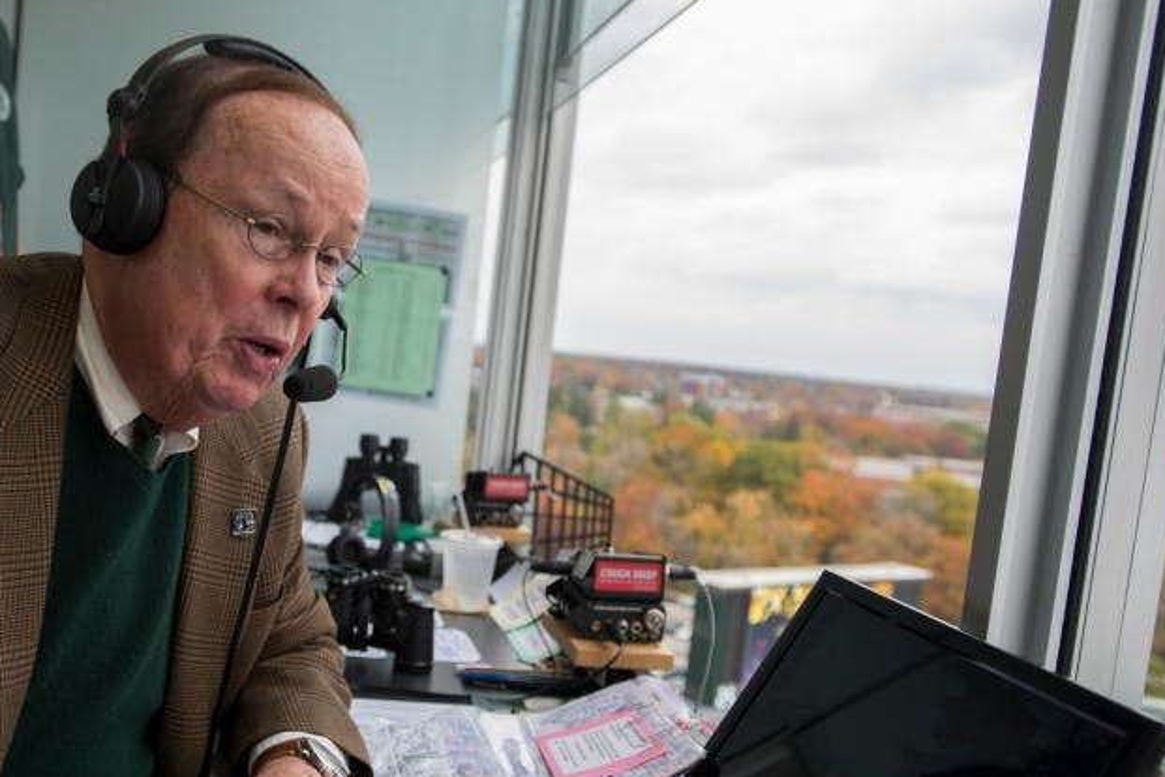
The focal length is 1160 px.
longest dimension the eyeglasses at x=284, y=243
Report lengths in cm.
I'd put the eyeglasses at x=284, y=243 at 14.4 cm.
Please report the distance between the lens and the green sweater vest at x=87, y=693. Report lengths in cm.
84.4 cm.
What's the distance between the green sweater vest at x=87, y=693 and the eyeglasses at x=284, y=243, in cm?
Best guess: 35.3 cm.
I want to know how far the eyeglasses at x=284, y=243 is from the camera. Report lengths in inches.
The camera is 31.9 in from the eyeglasses at x=284, y=243.
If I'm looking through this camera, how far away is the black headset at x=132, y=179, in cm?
Estimated at 78.1 cm.
